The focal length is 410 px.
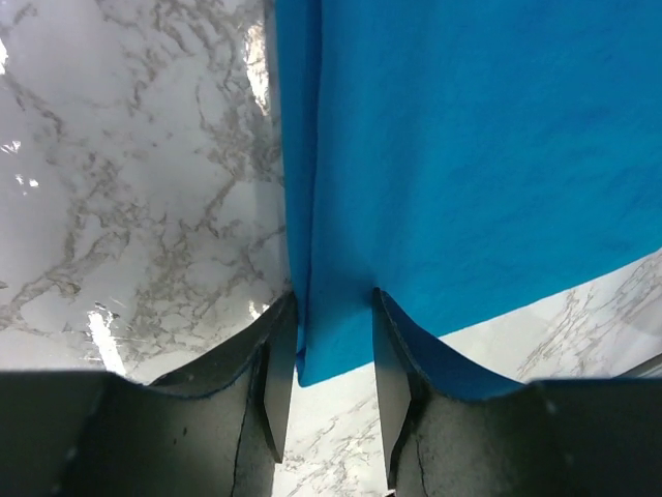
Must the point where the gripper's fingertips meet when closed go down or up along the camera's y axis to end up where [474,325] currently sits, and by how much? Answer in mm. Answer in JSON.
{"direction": "down", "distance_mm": 24}

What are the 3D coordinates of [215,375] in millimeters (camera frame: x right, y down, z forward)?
(-23, 23, 76)

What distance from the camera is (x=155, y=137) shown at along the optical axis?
0.317 ft

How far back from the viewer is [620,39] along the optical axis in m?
0.14

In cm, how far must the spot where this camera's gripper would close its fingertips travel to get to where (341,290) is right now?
0.5

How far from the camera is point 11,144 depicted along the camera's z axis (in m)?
0.09

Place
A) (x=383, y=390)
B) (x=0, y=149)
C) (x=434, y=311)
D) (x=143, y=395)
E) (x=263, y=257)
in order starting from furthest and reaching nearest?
(x=434, y=311) → (x=263, y=257) → (x=383, y=390) → (x=0, y=149) → (x=143, y=395)

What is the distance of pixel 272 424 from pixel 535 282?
17.0 cm

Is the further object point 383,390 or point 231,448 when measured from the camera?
point 383,390

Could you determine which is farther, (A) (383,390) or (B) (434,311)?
(B) (434,311)

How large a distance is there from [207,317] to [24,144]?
7.3 centimetres

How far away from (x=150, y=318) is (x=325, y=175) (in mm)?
71

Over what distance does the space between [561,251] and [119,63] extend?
0.666 ft

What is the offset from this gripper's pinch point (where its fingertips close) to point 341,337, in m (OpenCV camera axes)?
(0.004, 0.017, 0.018)

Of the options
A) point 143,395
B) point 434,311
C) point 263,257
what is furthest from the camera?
point 434,311

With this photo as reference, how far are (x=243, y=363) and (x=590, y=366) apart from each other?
0.42m

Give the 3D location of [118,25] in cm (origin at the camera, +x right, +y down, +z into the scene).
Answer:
(-4.4, -4.5, 8.1)

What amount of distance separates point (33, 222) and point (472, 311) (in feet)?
0.59

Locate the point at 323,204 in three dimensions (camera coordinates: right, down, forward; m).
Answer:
(-0.004, -0.014, 0.126)

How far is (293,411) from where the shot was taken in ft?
0.65

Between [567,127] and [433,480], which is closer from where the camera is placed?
[433,480]

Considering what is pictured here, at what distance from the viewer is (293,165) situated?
0.381 feet

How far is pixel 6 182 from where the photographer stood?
89mm

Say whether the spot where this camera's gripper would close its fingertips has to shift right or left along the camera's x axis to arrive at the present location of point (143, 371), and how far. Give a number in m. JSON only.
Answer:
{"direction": "left", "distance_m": 0.065}

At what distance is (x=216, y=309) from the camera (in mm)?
138

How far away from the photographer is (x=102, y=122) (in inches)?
3.55

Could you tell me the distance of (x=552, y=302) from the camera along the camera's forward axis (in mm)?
261
